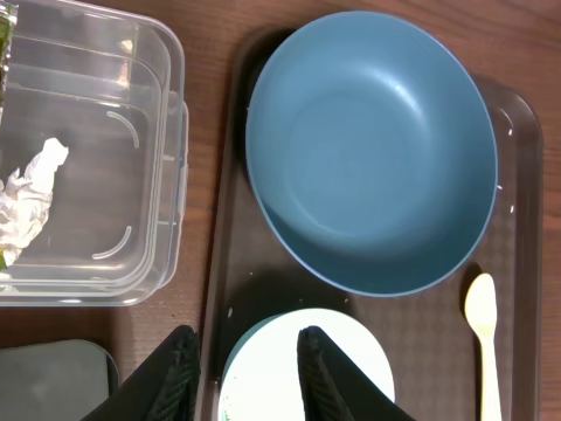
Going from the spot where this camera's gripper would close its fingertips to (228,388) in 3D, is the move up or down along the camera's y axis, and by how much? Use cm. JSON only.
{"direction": "down", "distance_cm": 8.9}

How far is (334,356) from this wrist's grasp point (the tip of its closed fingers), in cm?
2.8

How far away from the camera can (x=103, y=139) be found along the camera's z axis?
25.2cm

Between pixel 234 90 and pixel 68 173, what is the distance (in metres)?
0.135

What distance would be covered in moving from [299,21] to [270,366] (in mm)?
274

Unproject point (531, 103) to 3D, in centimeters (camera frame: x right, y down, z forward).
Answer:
(25.1, -10.8, 40.4)

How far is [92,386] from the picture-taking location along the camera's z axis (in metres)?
0.238

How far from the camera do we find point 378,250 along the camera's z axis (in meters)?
0.314

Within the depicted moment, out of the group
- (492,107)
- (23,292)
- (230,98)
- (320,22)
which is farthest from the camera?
(492,107)

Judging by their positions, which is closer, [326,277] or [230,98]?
[326,277]

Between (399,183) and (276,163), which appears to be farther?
(399,183)

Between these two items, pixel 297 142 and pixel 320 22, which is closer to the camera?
pixel 320 22

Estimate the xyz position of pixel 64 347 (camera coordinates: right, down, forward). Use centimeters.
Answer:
(-14.0, 9.0, 23.4)

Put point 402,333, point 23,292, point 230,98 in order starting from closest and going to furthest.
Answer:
point 23,292 → point 230,98 → point 402,333

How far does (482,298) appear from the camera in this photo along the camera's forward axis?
0.343 m

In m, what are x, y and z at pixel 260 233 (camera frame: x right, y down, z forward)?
(-0.016, 0.017, 0.288)

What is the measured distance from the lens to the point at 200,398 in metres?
0.260

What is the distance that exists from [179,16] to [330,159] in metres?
0.161

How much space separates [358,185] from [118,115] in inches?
7.63

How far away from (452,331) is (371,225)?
12.1cm

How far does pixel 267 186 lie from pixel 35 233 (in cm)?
15.6

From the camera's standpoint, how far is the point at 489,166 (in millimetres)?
310

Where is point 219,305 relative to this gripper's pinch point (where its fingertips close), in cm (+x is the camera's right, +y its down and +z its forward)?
(-3.5, 3.5, 17.8)

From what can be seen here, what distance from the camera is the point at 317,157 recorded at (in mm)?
309

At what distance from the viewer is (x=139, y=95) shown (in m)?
0.264

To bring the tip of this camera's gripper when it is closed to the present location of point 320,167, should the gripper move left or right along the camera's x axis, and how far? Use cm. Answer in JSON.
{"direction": "right", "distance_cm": 4.1}

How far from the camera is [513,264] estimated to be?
0.372 metres
